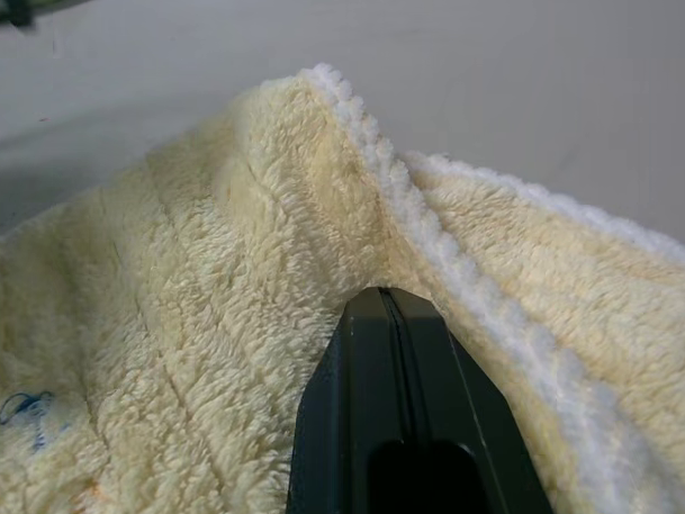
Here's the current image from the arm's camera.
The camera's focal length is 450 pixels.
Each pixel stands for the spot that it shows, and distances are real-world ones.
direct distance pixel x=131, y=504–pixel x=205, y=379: 0.8 inches
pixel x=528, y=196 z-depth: 4.1 inches
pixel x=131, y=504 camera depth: 2.6 inches
